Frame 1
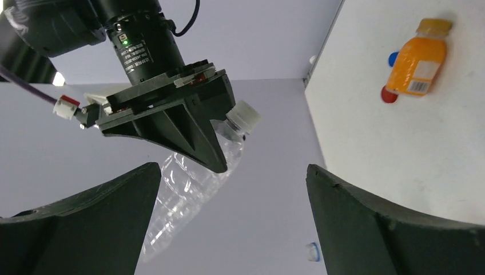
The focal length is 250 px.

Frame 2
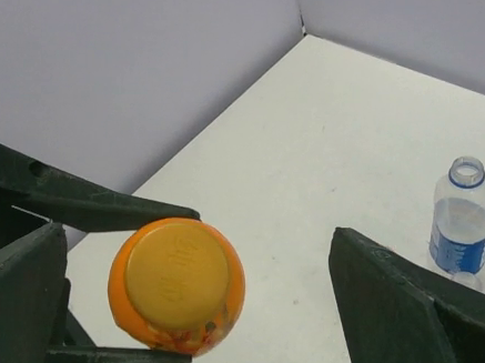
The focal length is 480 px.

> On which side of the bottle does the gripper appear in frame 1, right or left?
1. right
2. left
2. left
